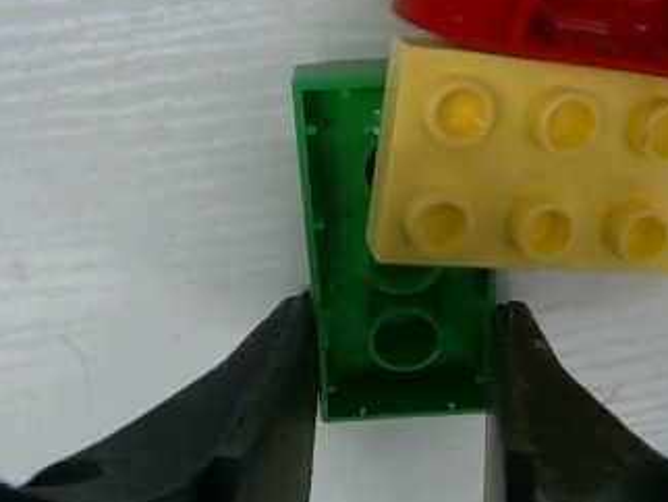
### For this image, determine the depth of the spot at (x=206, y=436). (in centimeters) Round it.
9 centimeters.

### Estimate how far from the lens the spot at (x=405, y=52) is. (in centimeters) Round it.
11 centimeters.

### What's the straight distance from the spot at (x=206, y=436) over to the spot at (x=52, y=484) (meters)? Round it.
Roughly 0.02 meters.

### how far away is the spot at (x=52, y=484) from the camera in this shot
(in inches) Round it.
About 3 inches from the camera.

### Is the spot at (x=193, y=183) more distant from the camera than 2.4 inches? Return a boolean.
True

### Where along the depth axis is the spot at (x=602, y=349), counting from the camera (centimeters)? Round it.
About 15 centimeters from the camera.

